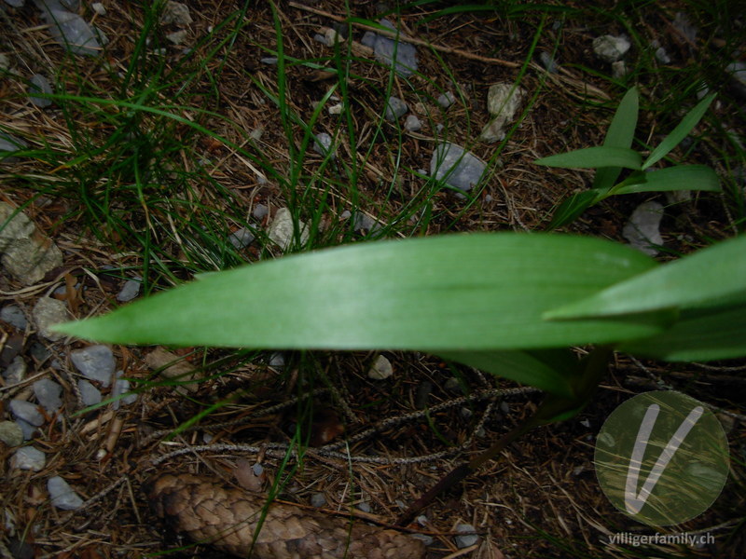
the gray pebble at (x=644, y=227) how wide 0.016 metres
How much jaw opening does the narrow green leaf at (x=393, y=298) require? 0.024 metres
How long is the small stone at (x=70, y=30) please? 0.035 metres
